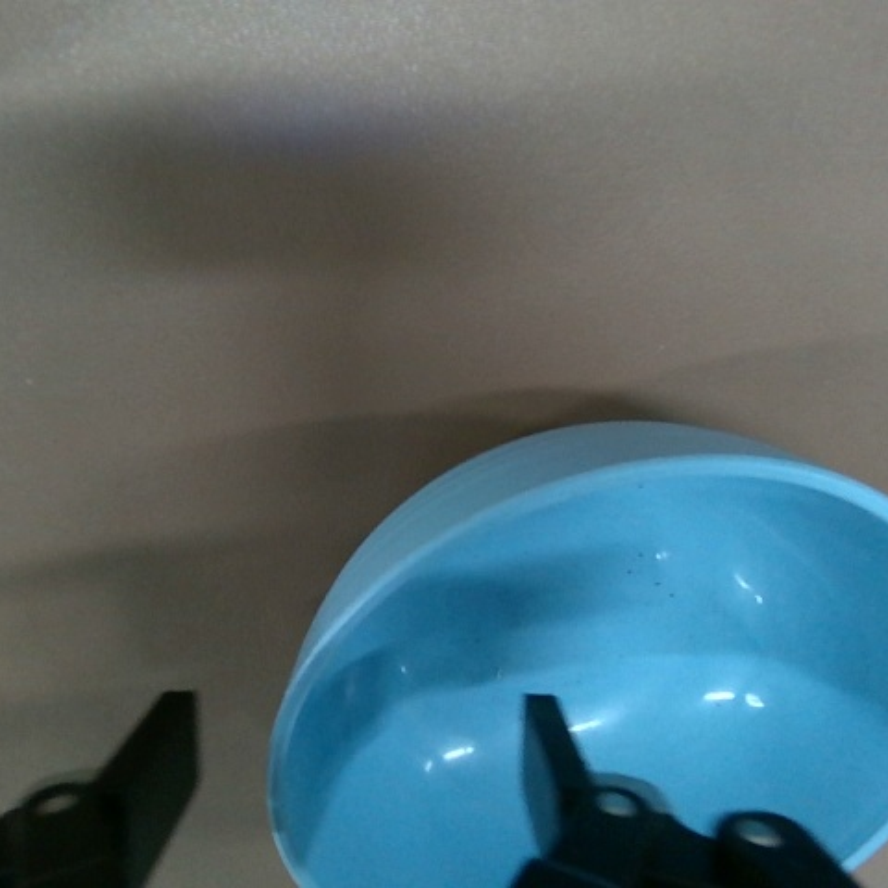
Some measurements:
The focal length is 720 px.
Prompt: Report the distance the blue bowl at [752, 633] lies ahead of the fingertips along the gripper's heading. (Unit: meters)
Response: 0.008 meters.

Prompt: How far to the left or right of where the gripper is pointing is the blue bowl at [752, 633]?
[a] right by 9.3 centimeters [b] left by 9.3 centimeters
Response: a

